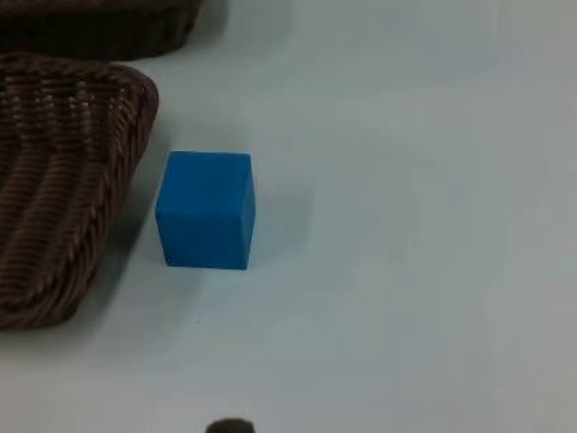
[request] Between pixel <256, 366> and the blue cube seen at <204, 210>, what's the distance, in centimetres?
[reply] 9.1 cm
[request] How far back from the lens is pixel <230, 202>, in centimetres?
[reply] 46.4 cm
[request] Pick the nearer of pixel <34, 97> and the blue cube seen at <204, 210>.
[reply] The blue cube seen at <204, 210>
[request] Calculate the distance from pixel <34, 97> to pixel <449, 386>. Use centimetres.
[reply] 31.3 cm
